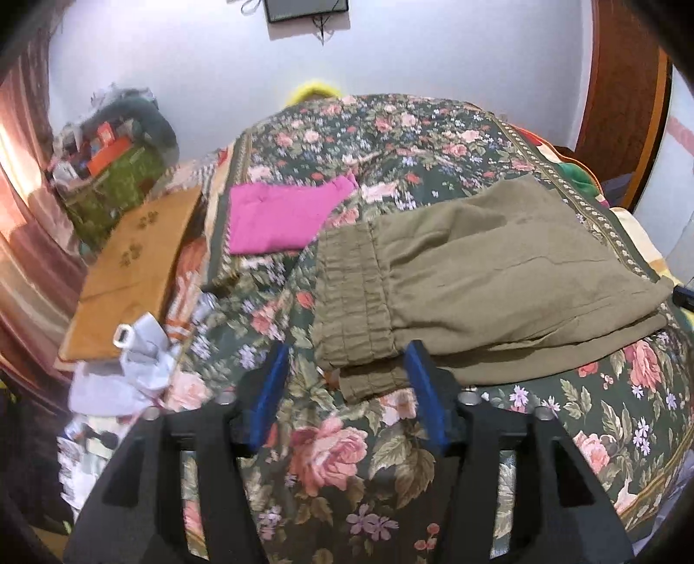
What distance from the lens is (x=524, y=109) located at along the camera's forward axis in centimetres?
132.3

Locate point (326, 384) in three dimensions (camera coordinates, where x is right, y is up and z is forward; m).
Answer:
(-0.016, -0.078, 0.189)

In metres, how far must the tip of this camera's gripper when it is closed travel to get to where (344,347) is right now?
0.040

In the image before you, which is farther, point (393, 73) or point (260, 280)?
point (393, 73)

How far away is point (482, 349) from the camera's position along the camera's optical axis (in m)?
0.136

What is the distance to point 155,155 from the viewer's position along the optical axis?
113.0 cm

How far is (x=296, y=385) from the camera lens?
0.639 feet

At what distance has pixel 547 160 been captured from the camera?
427 mm

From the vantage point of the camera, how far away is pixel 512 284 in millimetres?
145

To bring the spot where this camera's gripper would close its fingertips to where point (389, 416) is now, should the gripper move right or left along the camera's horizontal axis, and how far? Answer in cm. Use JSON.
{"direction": "right", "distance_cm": 2.6}

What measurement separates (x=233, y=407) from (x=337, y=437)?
10.7cm

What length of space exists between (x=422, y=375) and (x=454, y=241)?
0.158m

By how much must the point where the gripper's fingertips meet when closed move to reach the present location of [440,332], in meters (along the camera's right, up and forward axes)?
(0.052, 0.005, 0.012)

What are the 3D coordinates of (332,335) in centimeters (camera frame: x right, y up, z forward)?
(-1.0, -3.7, 17.8)

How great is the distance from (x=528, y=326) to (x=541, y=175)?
44.5 cm

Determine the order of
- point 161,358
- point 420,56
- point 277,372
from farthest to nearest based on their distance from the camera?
point 420,56 → point 161,358 → point 277,372

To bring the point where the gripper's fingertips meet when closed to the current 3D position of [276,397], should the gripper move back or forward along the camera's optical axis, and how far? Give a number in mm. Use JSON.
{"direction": "back", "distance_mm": 47}

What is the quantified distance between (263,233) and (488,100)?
1.768 metres

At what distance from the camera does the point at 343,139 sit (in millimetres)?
600

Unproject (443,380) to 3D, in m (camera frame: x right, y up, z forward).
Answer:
(0.033, -0.034, 0.083)

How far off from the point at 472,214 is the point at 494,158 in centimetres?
35.2

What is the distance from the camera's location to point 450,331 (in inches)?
5.50

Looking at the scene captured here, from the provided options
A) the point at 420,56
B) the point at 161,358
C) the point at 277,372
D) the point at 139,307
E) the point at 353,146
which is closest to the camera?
the point at 277,372

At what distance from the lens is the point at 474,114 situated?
0.548 m

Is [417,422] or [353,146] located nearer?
[417,422]

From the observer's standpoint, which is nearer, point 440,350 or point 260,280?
point 440,350

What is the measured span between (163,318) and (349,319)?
1.314 feet
